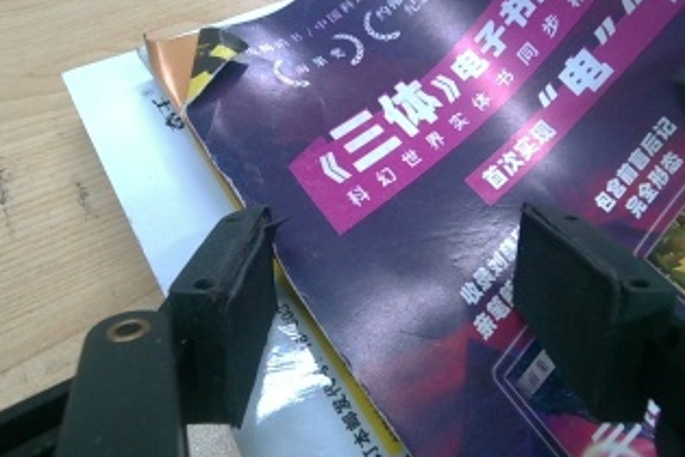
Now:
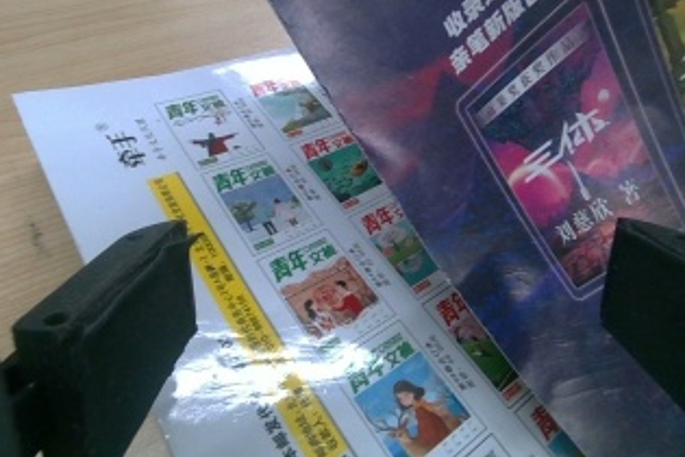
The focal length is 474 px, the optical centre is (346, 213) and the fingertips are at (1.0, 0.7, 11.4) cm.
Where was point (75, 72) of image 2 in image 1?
[113, 21]
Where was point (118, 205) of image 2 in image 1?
[166, 174]
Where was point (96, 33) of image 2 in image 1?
out of view
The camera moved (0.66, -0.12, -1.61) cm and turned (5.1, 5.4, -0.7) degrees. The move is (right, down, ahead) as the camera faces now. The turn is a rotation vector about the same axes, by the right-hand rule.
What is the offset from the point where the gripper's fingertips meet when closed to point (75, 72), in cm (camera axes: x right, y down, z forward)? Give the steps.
In image 1: (113, 21)
Lens distortion: small, but the point shifts too little to triangulate reliably
Estimated depth ≈ 20.2 cm
Right of the camera ≈ -11.7 cm
Down from the camera ≈ -6.1 cm
Offset = (right, down, depth) − fingertips = (-11.7, -6.1, 20.2) − (1.0, 0.7, 11.4) = (-12.7, -6.8, 8.8) cm
Would the fingertips close on that exact spot? no
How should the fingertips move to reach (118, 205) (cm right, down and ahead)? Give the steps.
In image 1: (166, 174)
Lens distortion: small
Corrected for the turn = (166, 174) rotated by (-5.1, -5.4, 0.7) degrees = (114, 213)
Shift in y = 213 − 205 = 8 px, too small to triangulate
Estimated depth ≈ 13.5 cm
Right of the camera = (x − centre x) × depth ÷ focal length = (118 − 346) × 13.5 ÷ 474 = -6.5 cm
Down from the camera = (y − centre y) × depth ÷ focal length = (205 − 213) × 13.5 ÷ 474 = -0.2 cm
Offset = (right, down, depth) − fingertips = (-6.5, -0.2, 13.5) − (1.0, 0.7, 11.4) = (-7.5, -0.9, 2.1) cm
Would the fingertips close on that exact spot? no
